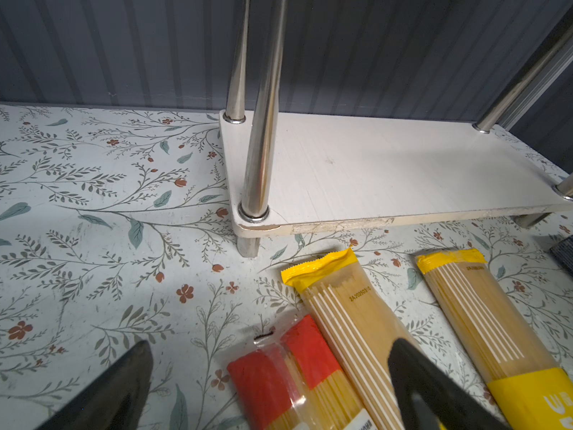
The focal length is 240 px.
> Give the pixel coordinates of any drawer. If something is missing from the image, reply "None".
None
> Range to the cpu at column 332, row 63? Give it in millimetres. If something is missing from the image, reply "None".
None
